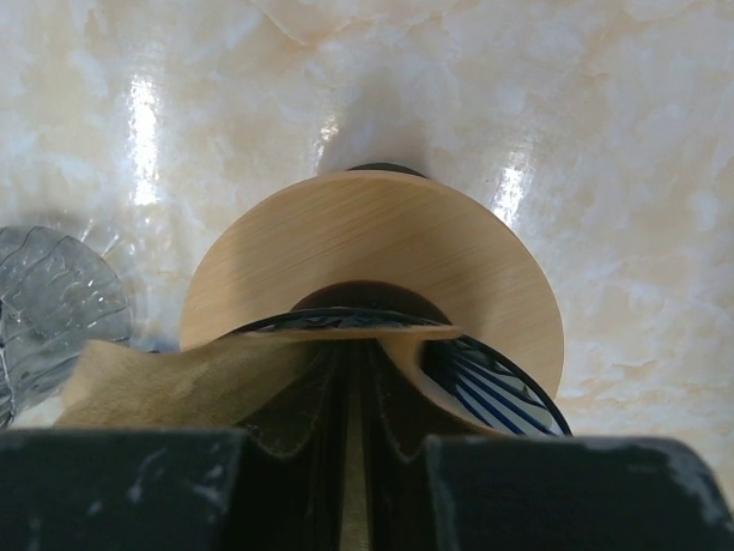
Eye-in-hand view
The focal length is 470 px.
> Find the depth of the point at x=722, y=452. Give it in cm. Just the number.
32.7
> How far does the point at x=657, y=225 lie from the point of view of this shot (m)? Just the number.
0.269
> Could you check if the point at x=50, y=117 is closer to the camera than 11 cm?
nope
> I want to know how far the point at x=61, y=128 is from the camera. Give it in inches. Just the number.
10.5
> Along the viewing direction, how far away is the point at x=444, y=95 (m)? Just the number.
0.248
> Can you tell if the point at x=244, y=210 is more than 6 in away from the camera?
yep
